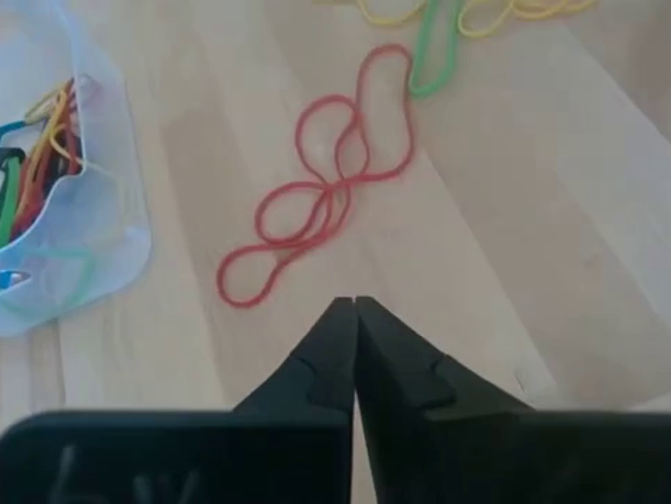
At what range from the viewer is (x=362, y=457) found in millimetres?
194

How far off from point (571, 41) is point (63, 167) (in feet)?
0.974

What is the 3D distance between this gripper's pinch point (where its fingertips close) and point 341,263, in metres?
0.119

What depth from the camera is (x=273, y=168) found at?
26.0 centimetres

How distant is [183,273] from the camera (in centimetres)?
25.0

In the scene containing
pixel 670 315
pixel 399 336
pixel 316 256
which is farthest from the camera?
pixel 316 256

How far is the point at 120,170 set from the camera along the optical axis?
0.289 meters

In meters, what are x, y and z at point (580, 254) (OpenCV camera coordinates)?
(0.105, 0.001, 0.201)

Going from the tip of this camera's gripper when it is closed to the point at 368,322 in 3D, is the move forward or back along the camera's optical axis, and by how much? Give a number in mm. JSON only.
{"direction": "back", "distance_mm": 18}

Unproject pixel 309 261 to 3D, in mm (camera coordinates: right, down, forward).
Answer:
(-14, 5, 233)

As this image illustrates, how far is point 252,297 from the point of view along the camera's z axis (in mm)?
234

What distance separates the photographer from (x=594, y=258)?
19.9cm

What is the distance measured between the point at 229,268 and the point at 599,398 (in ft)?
0.582

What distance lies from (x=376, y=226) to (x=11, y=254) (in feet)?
0.557

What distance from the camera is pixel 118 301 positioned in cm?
25.5

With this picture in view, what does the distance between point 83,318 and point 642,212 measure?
0.290 m

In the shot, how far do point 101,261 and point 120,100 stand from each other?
0.123 meters

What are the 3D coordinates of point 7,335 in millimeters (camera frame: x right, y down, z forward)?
(-200, 51, 265)

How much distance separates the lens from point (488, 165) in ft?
0.743

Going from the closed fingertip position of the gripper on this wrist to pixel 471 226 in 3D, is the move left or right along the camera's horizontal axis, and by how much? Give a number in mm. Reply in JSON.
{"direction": "right", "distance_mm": 59}

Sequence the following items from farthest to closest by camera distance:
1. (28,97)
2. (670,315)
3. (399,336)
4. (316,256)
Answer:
1. (28,97)
2. (316,256)
3. (670,315)
4. (399,336)

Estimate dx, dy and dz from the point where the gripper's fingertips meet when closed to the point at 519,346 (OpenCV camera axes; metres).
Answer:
(0.072, 0.021, 0.085)

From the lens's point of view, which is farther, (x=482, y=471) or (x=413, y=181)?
(x=413, y=181)

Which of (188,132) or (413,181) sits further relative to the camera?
(188,132)

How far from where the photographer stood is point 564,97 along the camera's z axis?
0.229 m

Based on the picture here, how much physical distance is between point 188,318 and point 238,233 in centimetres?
5.3
